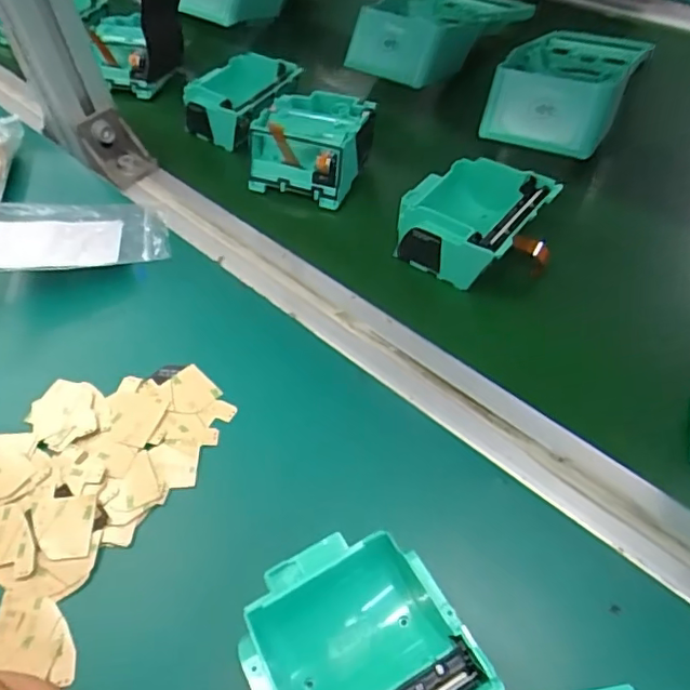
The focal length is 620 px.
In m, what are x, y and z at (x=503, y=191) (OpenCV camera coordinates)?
(0.100, -0.096, 0.388)

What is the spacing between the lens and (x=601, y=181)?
1.433 ft

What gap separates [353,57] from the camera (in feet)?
1.663

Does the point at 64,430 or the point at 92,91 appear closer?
the point at 64,430

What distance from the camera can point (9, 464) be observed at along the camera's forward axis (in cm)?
31.0

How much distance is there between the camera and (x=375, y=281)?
15.80 inches

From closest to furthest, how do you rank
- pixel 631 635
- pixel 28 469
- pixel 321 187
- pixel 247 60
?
pixel 631 635 < pixel 28 469 < pixel 321 187 < pixel 247 60

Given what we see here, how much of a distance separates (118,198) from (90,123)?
0.064 m

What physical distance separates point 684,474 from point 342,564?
16.8cm

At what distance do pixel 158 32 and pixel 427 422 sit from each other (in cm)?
23.7

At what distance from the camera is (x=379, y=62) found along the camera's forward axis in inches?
19.94

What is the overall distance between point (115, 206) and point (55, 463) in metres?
0.198

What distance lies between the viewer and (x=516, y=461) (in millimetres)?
292

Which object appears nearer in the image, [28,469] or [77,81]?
[28,469]

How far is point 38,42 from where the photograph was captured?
41.0 centimetres

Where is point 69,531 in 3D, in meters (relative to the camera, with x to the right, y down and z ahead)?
(-0.126, 0.085, 0.281)

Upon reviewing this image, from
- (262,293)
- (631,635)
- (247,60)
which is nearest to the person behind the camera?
(631,635)

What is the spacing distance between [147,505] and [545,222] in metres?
0.312

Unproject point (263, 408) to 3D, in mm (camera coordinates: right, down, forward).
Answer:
(-43, 34, 328)

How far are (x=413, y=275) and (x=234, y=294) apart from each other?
112mm

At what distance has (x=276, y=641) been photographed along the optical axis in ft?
0.758

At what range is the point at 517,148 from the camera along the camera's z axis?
0.428 metres

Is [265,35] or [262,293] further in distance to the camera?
[265,35]
